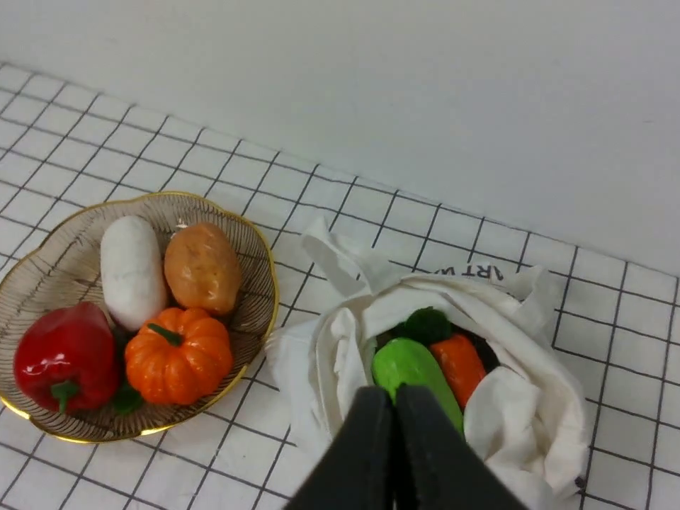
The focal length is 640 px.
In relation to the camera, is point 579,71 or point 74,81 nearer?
point 579,71

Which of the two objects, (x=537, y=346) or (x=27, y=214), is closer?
(x=537, y=346)

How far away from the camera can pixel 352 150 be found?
658 mm

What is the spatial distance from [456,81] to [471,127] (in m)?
0.052

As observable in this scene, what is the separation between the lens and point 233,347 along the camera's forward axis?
1.887 ft

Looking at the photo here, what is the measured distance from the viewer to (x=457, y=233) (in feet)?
2.145

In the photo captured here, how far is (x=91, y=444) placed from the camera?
55.0cm

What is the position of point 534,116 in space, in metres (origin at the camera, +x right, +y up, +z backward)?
(0.156, 0.111, -0.512)

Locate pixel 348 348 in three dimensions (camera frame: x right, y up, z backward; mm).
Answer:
(6, -67, -462)

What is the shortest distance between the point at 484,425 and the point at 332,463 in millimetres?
403

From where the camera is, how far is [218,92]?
0.679 meters

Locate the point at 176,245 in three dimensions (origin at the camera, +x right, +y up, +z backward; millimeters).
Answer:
(-150, 9, -603)

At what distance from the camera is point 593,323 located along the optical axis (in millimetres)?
583

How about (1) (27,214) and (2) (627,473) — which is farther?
(1) (27,214)

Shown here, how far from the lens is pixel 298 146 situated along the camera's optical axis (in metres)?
0.693

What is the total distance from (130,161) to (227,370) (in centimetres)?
33.2

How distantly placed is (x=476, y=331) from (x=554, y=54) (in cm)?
20.8

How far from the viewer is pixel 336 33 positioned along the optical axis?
0.535 m

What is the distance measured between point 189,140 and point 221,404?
0.347 m

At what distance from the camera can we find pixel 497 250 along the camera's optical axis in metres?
0.639

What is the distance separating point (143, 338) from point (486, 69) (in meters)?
0.351
